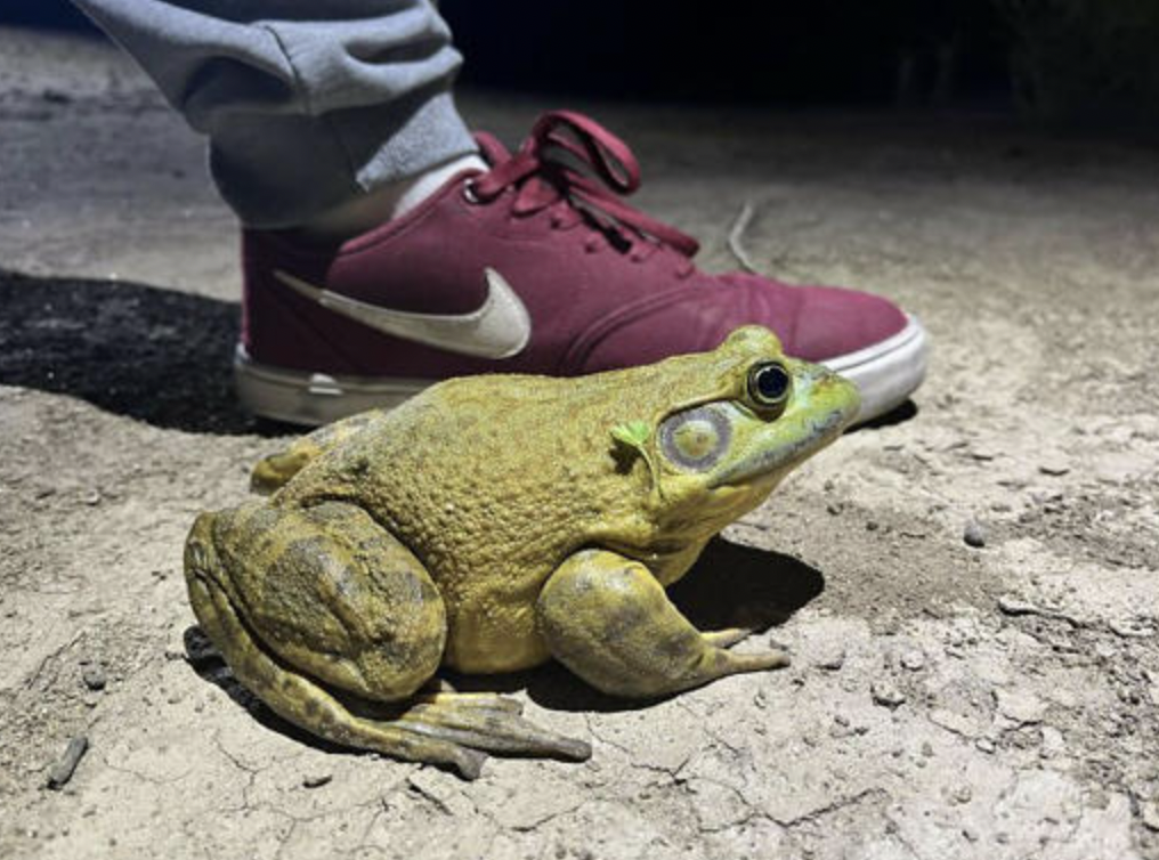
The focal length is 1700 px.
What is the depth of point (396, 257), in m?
0.684
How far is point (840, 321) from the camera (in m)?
0.701
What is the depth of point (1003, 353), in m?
0.805
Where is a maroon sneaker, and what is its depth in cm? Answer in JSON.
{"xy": [527, 292], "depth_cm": 68.3}
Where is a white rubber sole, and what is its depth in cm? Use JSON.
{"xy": [358, 396], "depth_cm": 70.8}
